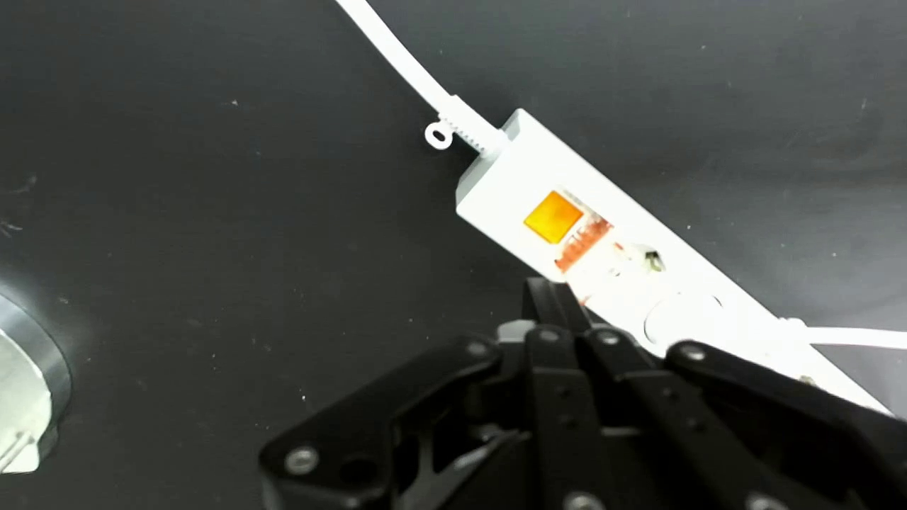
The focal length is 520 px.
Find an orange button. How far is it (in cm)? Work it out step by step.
Pixel: (553, 216)
Endpoints: (538, 235), (568, 200)
Apparent size = √((568 − 538)² + (235 − 200)²) = 46 px
Physical size ≈ 2.1 cm
Distance from the camera = focal length × physical size / apparent size = 520 × 2.1 / 46 = 23.7 cm
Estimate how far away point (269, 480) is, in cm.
7.9
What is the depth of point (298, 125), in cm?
26.0
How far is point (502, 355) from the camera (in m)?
0.127
